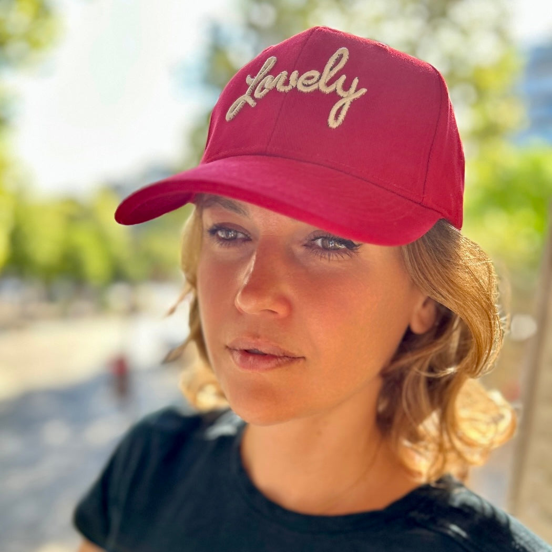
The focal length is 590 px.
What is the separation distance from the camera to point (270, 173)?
0.69 meters

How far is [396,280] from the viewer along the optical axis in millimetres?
793

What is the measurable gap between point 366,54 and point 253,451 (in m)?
0.63

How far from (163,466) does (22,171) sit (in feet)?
25.4

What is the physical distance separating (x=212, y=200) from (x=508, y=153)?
8157 millimetres

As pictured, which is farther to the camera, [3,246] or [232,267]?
[3,246]

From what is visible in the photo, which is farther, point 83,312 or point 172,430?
point 83,312

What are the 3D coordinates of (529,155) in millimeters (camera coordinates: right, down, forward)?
(3409, -1615, 7980)

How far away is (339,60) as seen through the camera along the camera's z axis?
2.42 ft

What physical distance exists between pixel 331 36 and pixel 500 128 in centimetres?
750

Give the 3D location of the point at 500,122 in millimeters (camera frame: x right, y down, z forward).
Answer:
(2827, -1928, 7469)

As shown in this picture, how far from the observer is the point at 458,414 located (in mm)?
962

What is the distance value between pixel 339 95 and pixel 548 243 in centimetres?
79

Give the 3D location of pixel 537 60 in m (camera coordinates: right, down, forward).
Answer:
(17.74, -14.66, 40.34)

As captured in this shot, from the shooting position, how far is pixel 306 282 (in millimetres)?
748

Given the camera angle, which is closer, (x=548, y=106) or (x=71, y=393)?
(x=71, y=393)

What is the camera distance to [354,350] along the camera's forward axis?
0.78 m

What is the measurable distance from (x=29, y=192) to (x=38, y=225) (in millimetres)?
959

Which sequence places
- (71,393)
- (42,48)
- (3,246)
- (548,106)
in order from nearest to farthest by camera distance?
(42,48), (3,246), (71,393), (548,106)

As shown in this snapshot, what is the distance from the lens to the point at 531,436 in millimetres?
1236

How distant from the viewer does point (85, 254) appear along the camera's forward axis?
15.9m

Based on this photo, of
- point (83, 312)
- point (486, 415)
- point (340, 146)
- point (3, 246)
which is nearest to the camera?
point (340, 146)

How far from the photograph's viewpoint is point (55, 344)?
11703 mm
